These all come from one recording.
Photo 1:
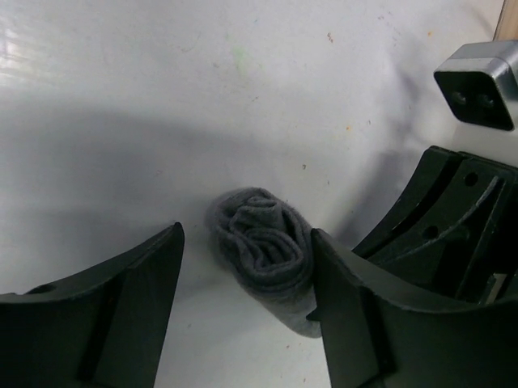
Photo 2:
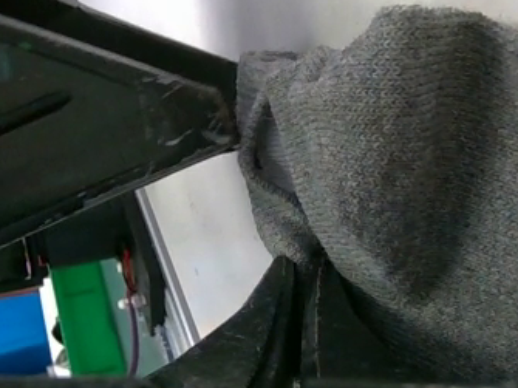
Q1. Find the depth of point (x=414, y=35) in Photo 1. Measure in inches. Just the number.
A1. 8.9

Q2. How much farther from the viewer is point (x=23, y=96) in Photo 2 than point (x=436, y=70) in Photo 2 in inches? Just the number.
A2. 1.9

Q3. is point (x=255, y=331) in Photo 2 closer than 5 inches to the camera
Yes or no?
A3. Yes.

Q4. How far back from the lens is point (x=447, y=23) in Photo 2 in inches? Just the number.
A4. 3.4

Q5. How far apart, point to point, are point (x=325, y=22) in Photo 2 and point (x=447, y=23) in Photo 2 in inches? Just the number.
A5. 2.4

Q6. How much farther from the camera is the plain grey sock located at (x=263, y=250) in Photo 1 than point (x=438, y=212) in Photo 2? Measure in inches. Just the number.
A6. 2.1

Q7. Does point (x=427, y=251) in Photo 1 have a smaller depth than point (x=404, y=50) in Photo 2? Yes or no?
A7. No.

